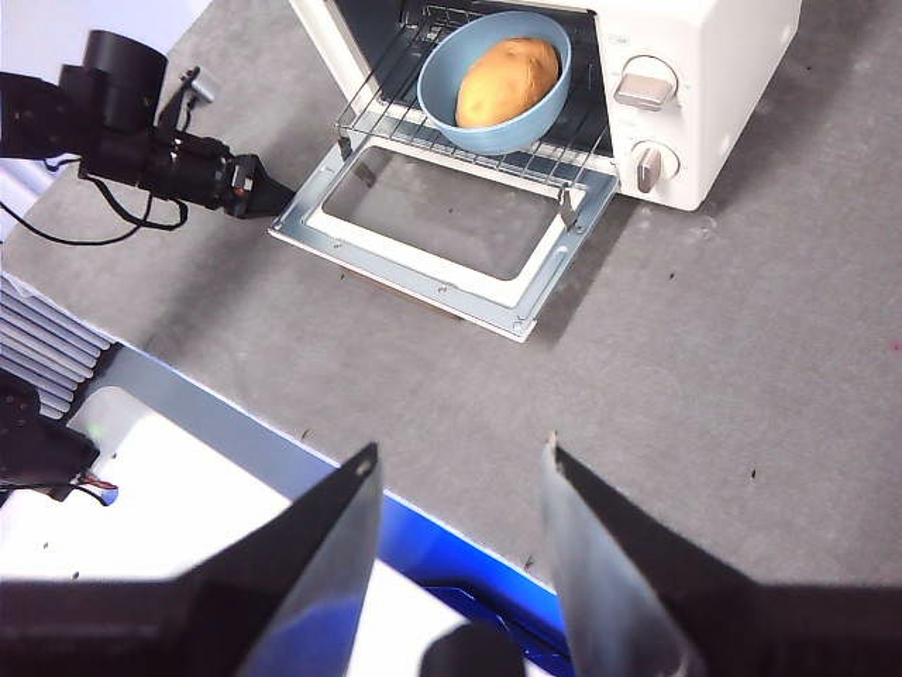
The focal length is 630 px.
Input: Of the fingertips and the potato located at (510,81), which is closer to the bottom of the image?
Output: the fingertips
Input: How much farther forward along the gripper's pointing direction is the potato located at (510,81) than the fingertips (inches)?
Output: approximately 15.1 inches
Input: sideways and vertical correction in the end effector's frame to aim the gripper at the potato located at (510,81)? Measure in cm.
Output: 3.6 centimetres to the right; 7.8 centimetres up
